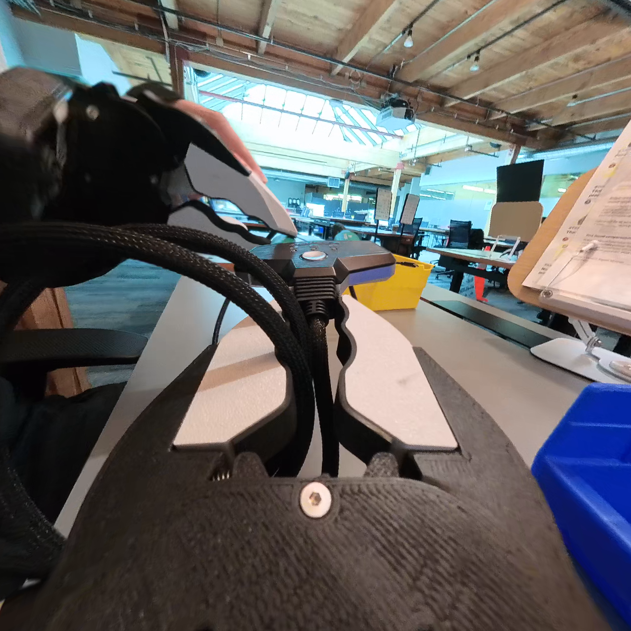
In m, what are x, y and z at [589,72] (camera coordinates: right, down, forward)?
(4.362, -3.860, 4.210)

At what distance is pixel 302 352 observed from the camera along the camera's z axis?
3.59 inches

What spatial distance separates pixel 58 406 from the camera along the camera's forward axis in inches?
12.24

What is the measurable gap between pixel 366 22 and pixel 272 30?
145.1 cm

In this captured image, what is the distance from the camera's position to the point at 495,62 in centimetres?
428.1

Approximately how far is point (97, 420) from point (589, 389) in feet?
1.43

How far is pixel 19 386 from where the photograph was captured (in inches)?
14.01

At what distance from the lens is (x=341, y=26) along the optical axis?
12.458 feet

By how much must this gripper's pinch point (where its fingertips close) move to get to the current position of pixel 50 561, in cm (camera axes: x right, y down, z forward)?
(-8.5, 8.7, -6.0)

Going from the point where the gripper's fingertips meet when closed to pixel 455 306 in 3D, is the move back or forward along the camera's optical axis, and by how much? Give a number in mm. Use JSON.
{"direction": "forward", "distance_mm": 513}

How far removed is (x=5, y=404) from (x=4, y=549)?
9.70 inches

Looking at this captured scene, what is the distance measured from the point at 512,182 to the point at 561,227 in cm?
169.3

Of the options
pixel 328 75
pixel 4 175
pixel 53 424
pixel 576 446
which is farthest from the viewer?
pixel 328 75

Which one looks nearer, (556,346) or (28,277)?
(28,277)

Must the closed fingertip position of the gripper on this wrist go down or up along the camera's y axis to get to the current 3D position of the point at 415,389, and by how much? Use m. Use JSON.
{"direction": "down", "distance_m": 0.030}

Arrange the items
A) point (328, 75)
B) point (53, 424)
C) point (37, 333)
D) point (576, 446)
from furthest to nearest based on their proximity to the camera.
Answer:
1. point (328, 75)
2. point (37, 333)
3. point (53, 424)
4. point (576, 446)

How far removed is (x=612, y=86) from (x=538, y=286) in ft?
23.86

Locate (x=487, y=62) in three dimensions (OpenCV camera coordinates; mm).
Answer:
(2788, -4098, 4290)

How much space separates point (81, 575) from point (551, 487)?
0.23 m

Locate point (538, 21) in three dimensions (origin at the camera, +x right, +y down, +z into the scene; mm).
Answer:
(2821, -3729, 3354)

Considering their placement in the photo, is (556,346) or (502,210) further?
(502,210)

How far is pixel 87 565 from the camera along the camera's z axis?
0.04m

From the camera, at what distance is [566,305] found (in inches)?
14.11

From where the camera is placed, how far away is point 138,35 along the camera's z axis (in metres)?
3.71

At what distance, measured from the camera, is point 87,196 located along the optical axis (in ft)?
0.59

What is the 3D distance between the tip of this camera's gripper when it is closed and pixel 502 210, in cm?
220.7

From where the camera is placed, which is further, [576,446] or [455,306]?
[455,306]
